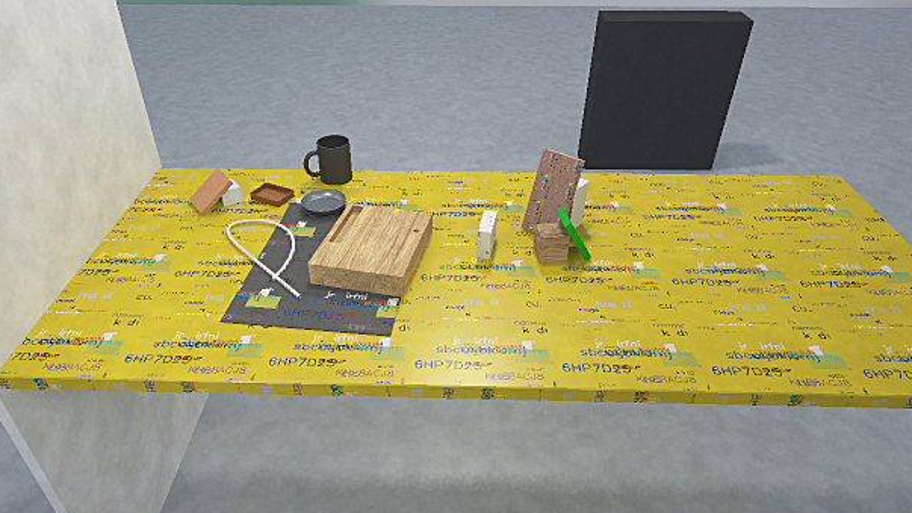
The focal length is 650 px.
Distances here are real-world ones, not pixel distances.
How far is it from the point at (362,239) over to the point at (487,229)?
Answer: Approx. 22.5cm.
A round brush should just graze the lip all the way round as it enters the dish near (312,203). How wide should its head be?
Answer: Approx. 8.8cm.
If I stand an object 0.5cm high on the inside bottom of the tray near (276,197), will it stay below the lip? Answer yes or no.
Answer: Yes.
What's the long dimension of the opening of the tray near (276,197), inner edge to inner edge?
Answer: Approx. 7.2cm.
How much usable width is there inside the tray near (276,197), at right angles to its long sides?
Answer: Approx. 5.2cm.
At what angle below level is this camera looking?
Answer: Approx. 34°.
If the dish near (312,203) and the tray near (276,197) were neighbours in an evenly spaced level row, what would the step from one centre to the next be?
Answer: Approx. 12.7cm.
